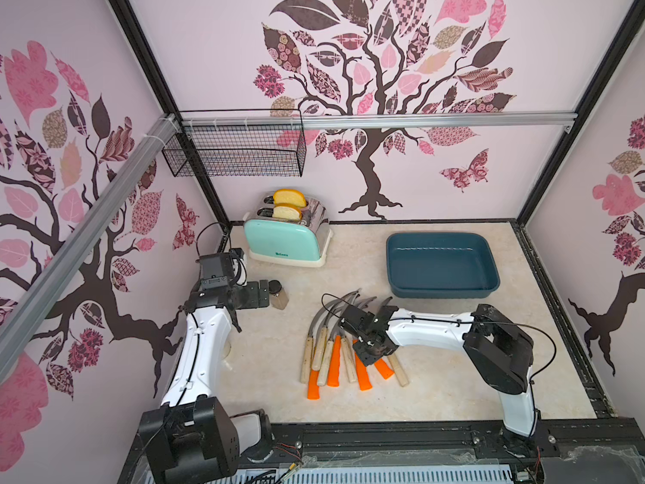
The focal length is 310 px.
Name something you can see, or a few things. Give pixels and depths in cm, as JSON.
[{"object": "black wire basket", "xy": [195, 151], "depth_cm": 99.4}, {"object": "orange handle sickle", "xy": [313, 385], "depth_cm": 83.5}, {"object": "pale bread slice", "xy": [281, 211], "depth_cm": 100.4}, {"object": "yellow bread slice", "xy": [290, 197], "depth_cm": 102.7}]
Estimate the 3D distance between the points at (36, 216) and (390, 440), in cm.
85.9
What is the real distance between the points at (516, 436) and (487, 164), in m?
0.83
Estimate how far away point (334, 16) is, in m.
0.76
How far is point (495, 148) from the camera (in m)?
1.06
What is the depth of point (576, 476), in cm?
72.1
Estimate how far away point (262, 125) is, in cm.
92.9
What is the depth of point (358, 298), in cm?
102.0
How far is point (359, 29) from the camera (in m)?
0.78
